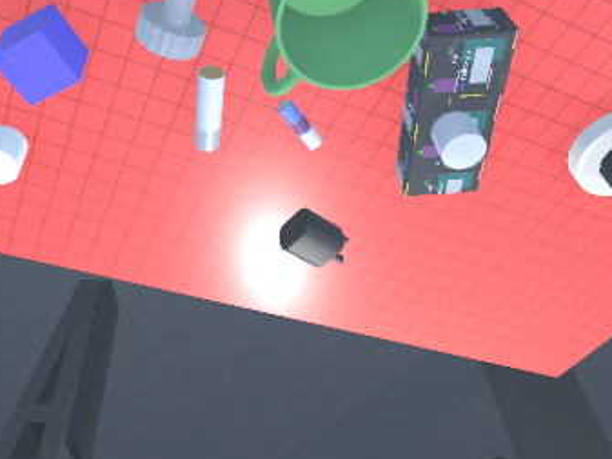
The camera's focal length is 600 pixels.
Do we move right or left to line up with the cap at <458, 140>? Right!
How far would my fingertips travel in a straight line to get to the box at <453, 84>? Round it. It's 38 centimetres.
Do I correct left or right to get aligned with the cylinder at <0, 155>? Left, judging by the image.
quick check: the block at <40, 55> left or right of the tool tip I'd say left.
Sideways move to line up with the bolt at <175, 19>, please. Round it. Roughly 7 centimetres to the left for the bolt at <175, 19>.
